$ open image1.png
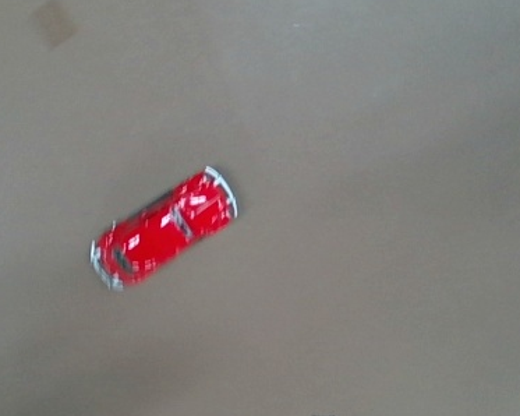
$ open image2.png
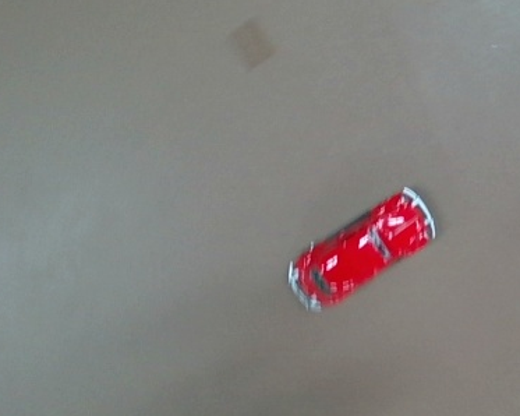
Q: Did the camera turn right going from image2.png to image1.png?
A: yes
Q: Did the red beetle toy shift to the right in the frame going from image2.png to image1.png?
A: no
